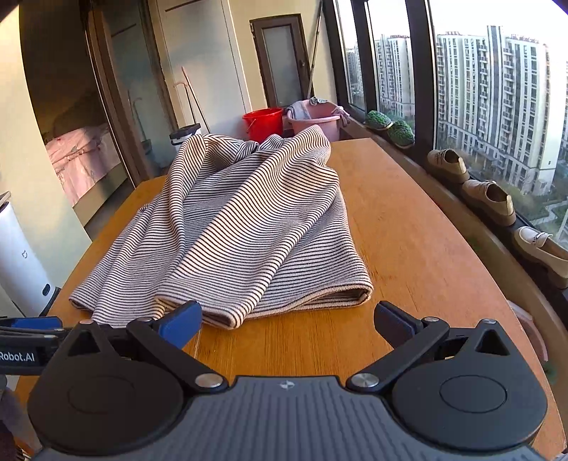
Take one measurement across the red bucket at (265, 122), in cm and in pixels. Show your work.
Real size ~ 29.3 cm
Edges: (246, 130), (282, 119)
Apparent size = sqrt((282 - 246)**2 + (130 - 119)**2) = 38 px
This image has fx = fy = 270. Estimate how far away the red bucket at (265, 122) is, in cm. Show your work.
Distance = focal length * real size / apparent size = 270 * 29.3 / 38 = 208.2 cm
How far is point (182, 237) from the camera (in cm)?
31.4
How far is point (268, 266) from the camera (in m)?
0.24
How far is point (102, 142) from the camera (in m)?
1.72
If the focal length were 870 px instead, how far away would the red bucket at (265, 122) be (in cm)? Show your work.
Distance = focal length * real size / apparent size = 870 * 29.3 / 38 = 670.8 cm
